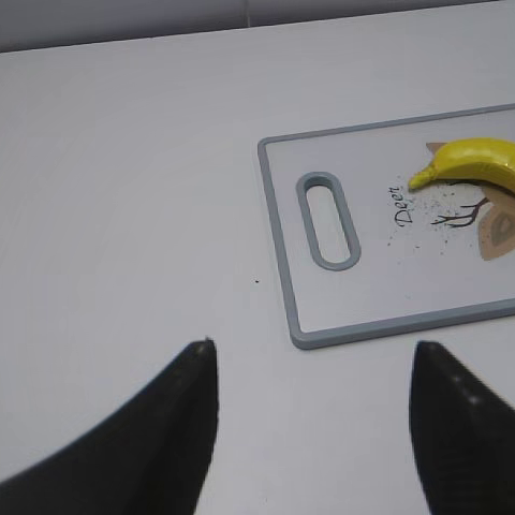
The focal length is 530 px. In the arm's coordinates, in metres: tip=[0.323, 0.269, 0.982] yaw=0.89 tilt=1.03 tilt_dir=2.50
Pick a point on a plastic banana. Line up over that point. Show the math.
Plastic banana: pixel (510, 165)
Where the gripper would land: below the image
Gap right in the image: about 0.148 m
Gap up in the image: about 0.256 m
Image right, in the arm's axes = (cos(yaw), sin(yaw)) = (cos(0.89), sin(0.89)) = (0.629, 0.777)
Image up, in the arm's axes = (-sin(yaw), cos(yaw)) = (-0.777, 0.629)
Move = gap right * image right + gap up * image up = 0.148 * (0.629, 0.777) + 0.256 * (-0.777, 0.629) = (-0.106, 0.276) m
Target = tip + move = (0.323, 0.269) + (-0.106, 0.276) = (0.217, 0.545) m
Distance to move = sqrt((-0.106)^2 + 0.276^2) = 0.296 m
Lined up to begin with (within 0.02 m)? 0.296 >= 0.02, so no
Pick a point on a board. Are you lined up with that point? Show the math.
Board: pixel (416, 273)
Where the gripper would land: below the image
Gap right in the image: about 0.068 m
Gap up in the image: about 0.173 m
Image right, in the arm's axes = (cos(yaw), sin(yaw)) = (cos(0.89), sin(0.89)) = (0.629, 0.777)
Image up, in the arm's axes = (-sin(yaw), cos(yaw)) = (-0.777, 0.629)
Move = gap right * image right + gap up * image up = 0.068 * (0.629, 0.777) + 0.173 * (-0.777, 0.629) = (-0.092, 0.162) m
Target = tip + move = (0.323, 0.269) + (-0.092, 0.162) = (0.231, 0.431) m
Distance to move = sqrt((-0.092)^2 + 0.162^2) = 0.186 m
Lined up (within 0.02 m)? 0.186 >= 0.02, so no
